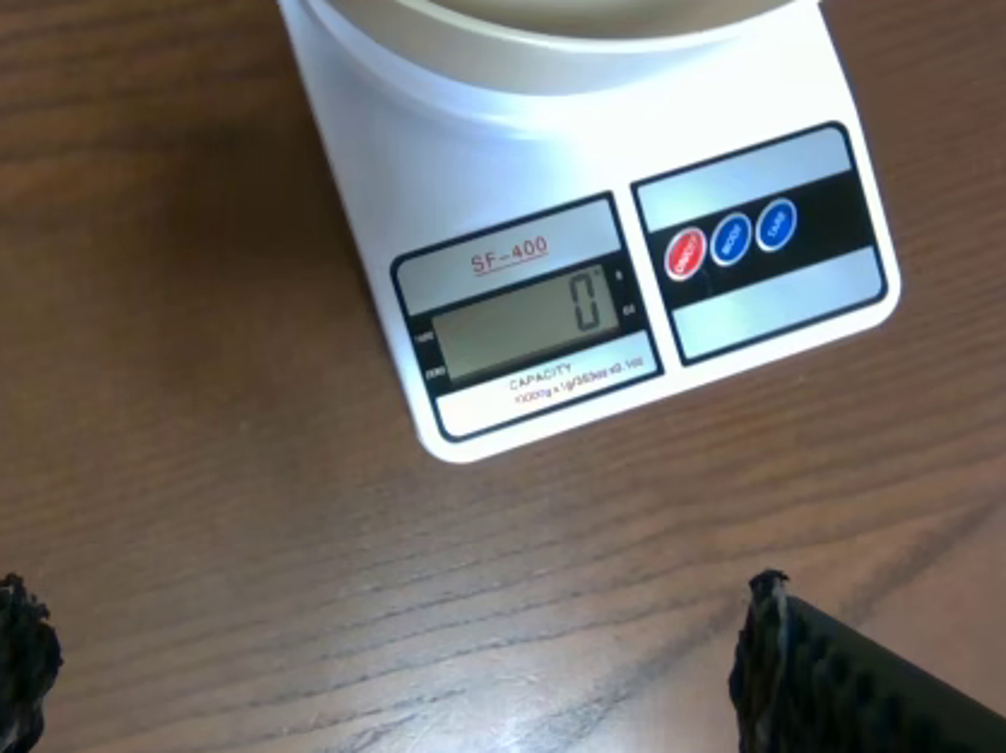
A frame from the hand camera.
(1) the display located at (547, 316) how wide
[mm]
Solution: 19
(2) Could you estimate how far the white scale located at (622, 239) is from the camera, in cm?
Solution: 22.4
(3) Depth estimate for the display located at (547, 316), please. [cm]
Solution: 22.3
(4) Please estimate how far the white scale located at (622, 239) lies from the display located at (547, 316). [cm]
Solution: 3.1
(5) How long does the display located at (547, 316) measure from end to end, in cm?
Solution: 5.1
